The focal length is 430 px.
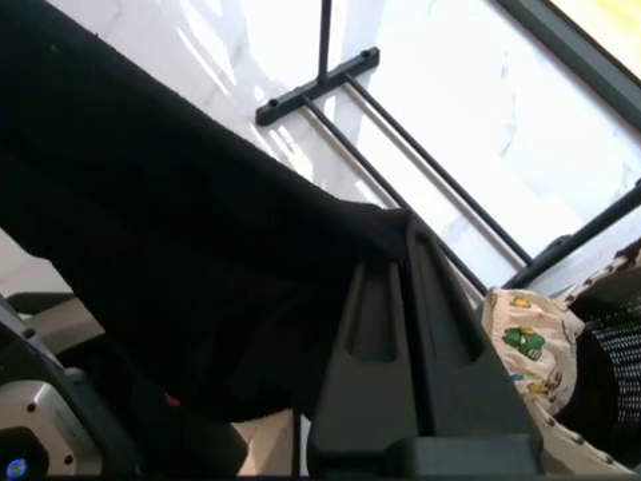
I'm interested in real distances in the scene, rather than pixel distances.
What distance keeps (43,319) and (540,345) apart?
2.203ft

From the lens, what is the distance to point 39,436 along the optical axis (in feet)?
1.314

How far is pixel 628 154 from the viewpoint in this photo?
1.024 meters

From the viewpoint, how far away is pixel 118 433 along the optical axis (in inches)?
18.74

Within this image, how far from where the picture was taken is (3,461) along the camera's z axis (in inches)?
15.87

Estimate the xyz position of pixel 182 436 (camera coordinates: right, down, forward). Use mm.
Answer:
(-185, 264, 598)

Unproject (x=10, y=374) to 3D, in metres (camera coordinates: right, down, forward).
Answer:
(-0.291, 0.127, 0.429)

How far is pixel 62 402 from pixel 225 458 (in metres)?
0.246

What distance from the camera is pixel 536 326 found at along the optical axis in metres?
0.474

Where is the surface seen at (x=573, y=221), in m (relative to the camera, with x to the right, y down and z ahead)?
(0.582, -0.045, 0.941)

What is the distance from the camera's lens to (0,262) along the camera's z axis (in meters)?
0.888

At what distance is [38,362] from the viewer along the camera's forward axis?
43.9 centimetres

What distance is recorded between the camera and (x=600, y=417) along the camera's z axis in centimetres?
77.0

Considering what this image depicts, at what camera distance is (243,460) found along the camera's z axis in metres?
0.590
